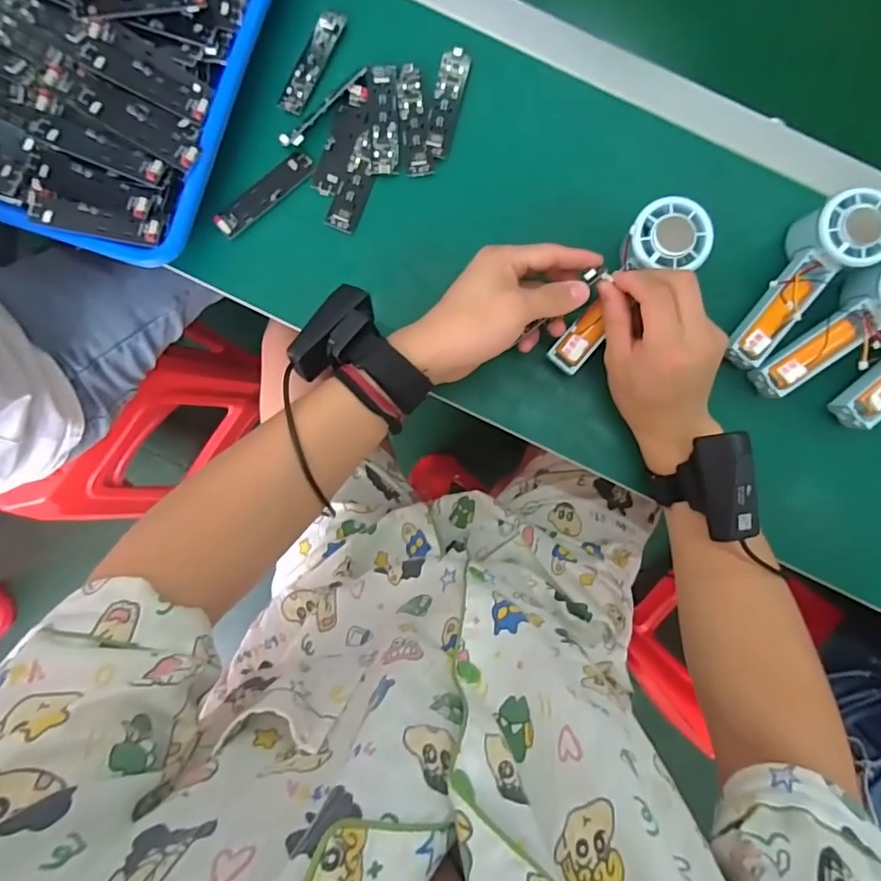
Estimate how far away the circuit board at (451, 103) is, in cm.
44.4
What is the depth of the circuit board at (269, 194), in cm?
43.5
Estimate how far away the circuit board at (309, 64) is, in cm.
44.4
